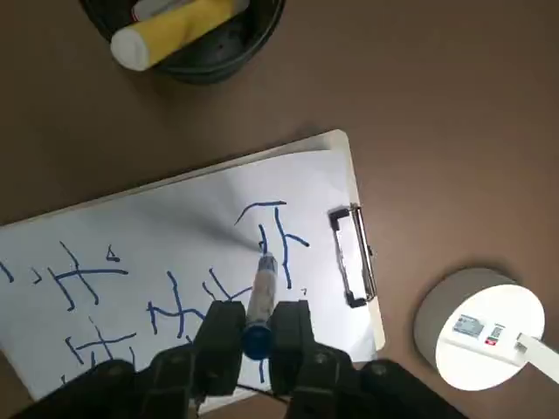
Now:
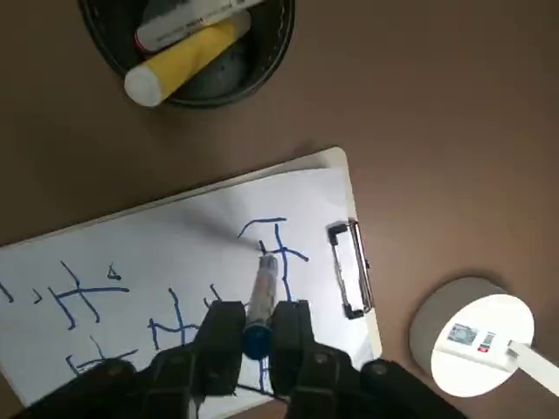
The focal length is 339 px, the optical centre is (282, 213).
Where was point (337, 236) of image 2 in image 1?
[339, 221]
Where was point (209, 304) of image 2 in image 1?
[208, 290]
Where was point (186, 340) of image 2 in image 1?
[185, 326]
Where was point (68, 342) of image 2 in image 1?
[67, 324]
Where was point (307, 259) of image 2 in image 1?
[308, 245]
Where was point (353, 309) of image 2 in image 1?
[355, 297]
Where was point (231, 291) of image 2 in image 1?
[231, 275]
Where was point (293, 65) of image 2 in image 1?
[293, 44]
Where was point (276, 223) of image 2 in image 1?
[276, 207]
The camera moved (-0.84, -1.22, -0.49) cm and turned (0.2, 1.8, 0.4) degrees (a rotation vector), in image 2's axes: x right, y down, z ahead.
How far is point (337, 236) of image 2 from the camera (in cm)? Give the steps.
In image 1: (339, 221)
Lens distortion: small
Corrected for the turn = (339, 221) rotated by (-0.2, -1.8, -0.4) degrees = (328, 222)
Shift in y = 222 - 236 = -14 px
Pixels from centre = 222 - 213 = 9 px
Depth = (focal length * move down - pixels from centre * move ahead) / shift = (339 * (-1.22) - 9 * (-0.49)) / (-14) = (-413.58 - (-4.41)) / (-14) = -409.17 / (-14) = 29.2 cm
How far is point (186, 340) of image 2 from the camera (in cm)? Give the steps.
In image 1: (185, 326)
Lens distortion: small
Corrected for the turn = (185, 326) rotated by (-0.2, -1.8, -0.4) degrees = (174, 329)
Shift in x = 174 - 186 = -12 px
Pixels from centre = 174 - 282 = -108 px
Depth = (focal length * move right - pixels from centre * move ahead) / shift = (339 * (-0.84) - (-108) * (-0.49)) / (-12) = (-284.76 - 52.92) / (-12) = -337.68 / (-12) = 28.1 cm
